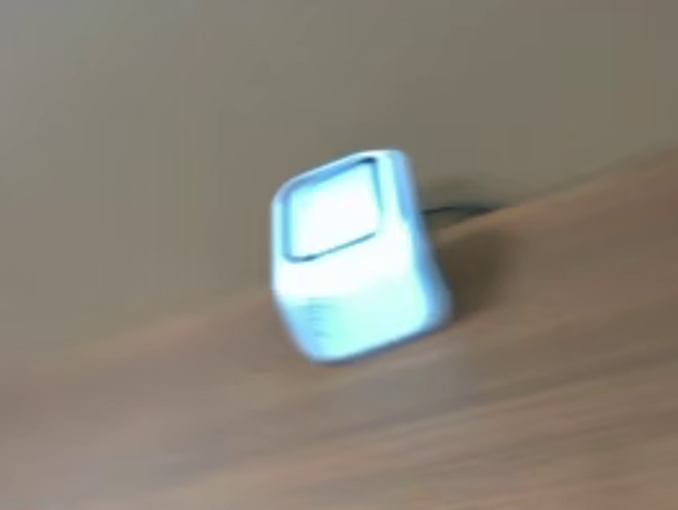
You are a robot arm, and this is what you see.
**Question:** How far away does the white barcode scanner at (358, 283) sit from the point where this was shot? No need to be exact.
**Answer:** ~51 centimeters.

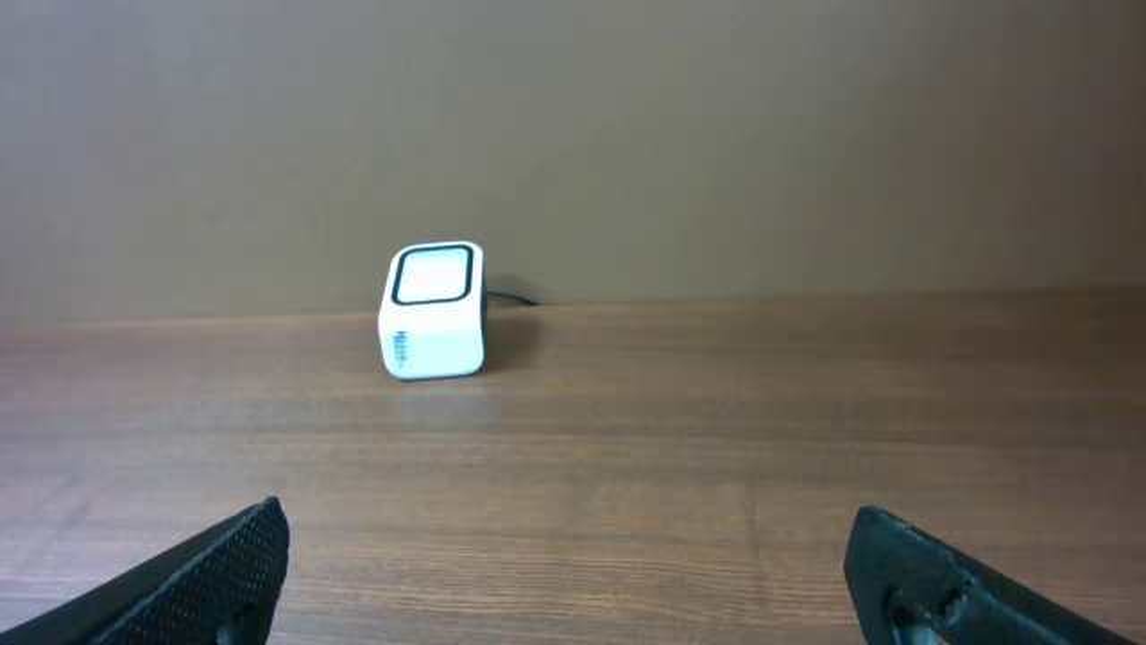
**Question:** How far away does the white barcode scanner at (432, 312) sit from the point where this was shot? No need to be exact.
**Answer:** ~50 centimeters.

